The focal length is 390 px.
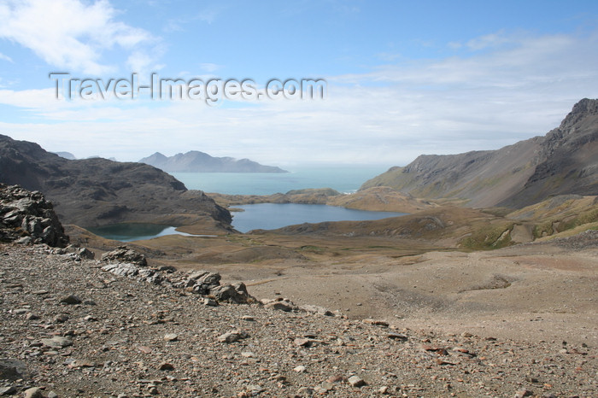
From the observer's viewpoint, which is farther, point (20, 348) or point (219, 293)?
point (219, 293)

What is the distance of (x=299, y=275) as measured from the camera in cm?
4672

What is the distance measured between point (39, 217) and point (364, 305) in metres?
25.2

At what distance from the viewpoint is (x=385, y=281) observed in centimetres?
3628

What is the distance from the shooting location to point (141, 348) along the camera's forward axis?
11695 millimetres

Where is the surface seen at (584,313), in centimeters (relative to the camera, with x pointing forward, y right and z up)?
(2614, 1933, -771)

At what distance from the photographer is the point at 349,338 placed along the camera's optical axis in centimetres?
1521

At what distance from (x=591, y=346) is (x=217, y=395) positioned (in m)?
17.3

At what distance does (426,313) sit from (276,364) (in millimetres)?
19865

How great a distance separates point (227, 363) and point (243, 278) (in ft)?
116

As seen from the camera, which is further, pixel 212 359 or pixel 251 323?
pixel 251 323

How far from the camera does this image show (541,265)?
135 feet

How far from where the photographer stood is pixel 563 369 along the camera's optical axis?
13.7m

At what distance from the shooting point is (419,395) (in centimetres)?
1048

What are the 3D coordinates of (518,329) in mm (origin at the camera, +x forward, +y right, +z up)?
(20359, 11545, -6864)

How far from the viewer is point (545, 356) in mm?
15094

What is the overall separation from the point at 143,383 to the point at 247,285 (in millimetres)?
27212

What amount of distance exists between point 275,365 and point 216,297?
872 cm

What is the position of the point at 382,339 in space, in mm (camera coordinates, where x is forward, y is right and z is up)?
(15672, 3378, -5699)

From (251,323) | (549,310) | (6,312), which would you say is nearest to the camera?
(6,312)

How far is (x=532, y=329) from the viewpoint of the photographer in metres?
20.3

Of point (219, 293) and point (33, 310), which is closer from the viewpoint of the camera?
point (33, 310)

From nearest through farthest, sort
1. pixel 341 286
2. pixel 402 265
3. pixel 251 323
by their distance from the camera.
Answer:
pixel 251 323, pixel 341 286, pixel 402 265
